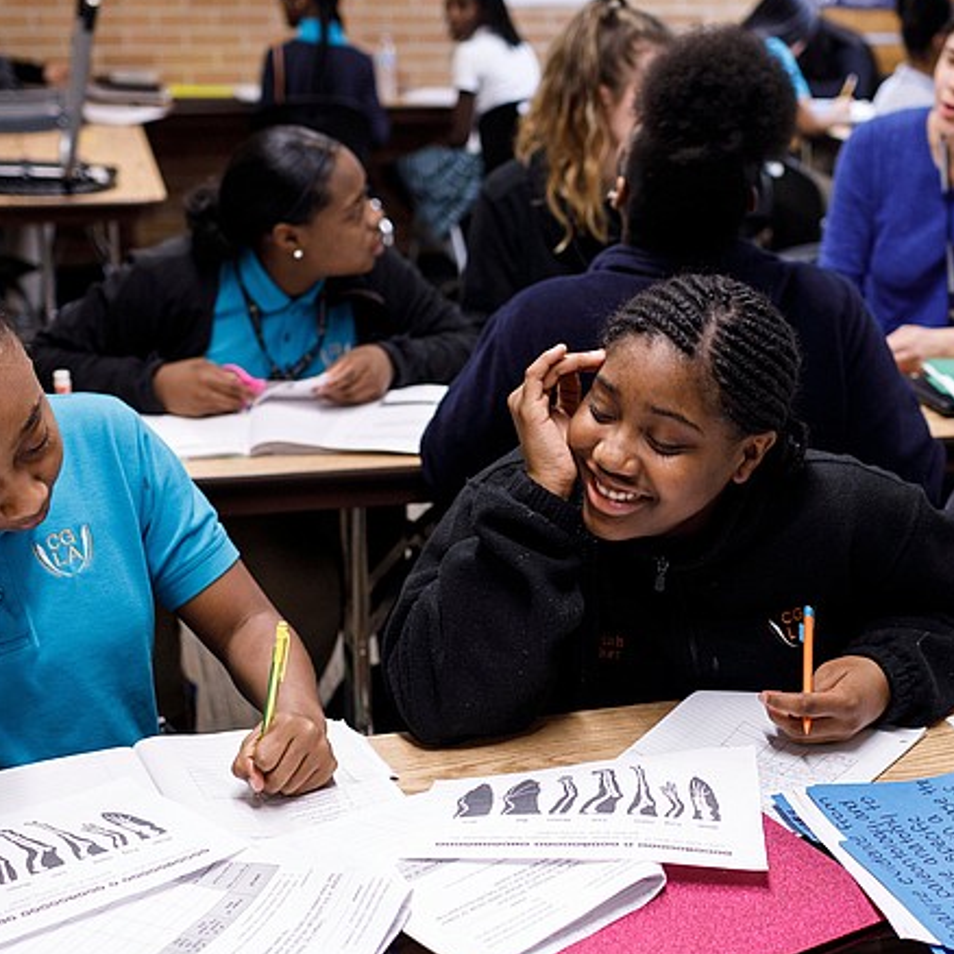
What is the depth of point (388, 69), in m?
6.684
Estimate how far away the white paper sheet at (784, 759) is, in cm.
149.3
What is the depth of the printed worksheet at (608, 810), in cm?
132.1
